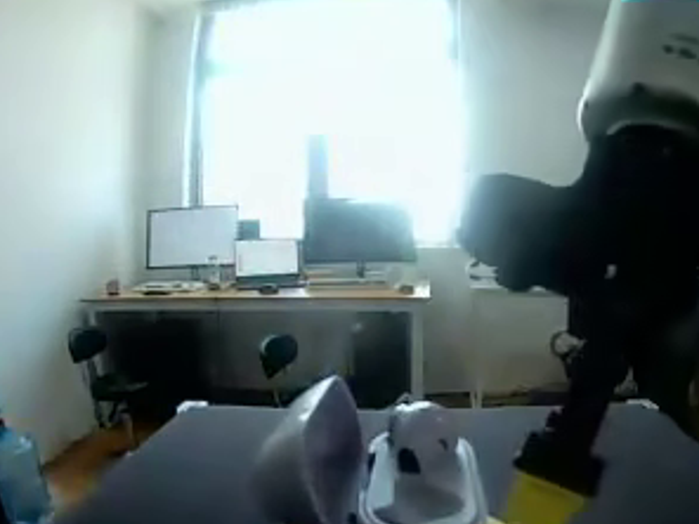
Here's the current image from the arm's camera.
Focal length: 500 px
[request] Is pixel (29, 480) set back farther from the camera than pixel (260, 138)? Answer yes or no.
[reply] no
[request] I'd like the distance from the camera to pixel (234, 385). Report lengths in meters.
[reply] 2.64
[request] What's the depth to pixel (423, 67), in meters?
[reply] 2.71
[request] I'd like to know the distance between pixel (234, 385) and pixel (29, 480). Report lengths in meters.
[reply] 1.39
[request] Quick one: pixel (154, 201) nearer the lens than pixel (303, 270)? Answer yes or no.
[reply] no
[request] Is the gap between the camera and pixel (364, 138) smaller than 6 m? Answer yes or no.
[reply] yes
